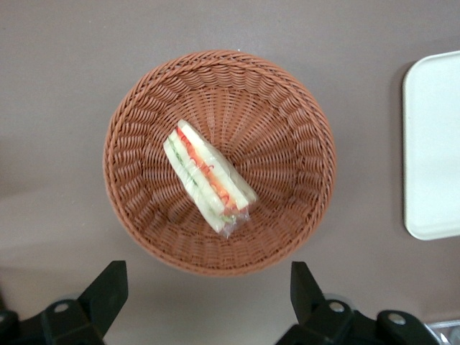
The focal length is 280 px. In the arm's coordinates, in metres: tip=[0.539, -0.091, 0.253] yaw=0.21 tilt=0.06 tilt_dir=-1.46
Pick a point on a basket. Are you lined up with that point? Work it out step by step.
Basket: pixel (245, 103)
Where the gripper would land: (220, 198)
Gap right in the image ≈ 0.031 m
Gap up in the image ≈ 0.098 m
Image right, in the arm's axes = (cos(yaw), sin(yaw)) = (cos(0.21), sin(0.21)) = (0.978, 0.208)
Image up, in the arm's axes = (-sin(yaw), cos(yaw)) = (-0.208, 0.978)
Move = gap right × image right + gap up × image up = 0.031 × (0.978, 0.208) + 0.098 × (-0.208, 0.978) = (0.010, 0.102) m
New position = tip + move = (0.539, -0.091) + (0.010, 0.102) = (0.549, 0.011) m
Distance to move = √(0.010² + 0.102²) = 0.102 m
Lined up (within 0.02 m)? 0.102 ≥ 0.02, so no
